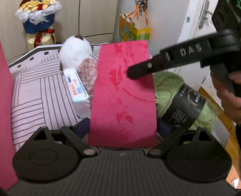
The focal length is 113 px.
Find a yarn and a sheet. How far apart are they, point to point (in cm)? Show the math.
Yarn: at (165, 84), depth ≈ 14.7 cm
Sheet: at (120, 98), depth ≈ 15.0 cm
Difference across the image ≈ 6.5 cm
Depth difference = 15.0 - 14.7 = 0.3 cm
Distance = sqrt(difference across the image^2 + depth difference^2) = sqrt(6.5^2 + 0.3^2) = 6.5 cm
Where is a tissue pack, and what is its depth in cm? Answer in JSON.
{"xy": [77, 87], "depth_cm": 14.7}
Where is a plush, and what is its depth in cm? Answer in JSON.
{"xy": [73, 51], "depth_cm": 17.9}
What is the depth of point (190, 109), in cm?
11.9
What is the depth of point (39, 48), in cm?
29.3
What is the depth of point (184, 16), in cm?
41.0
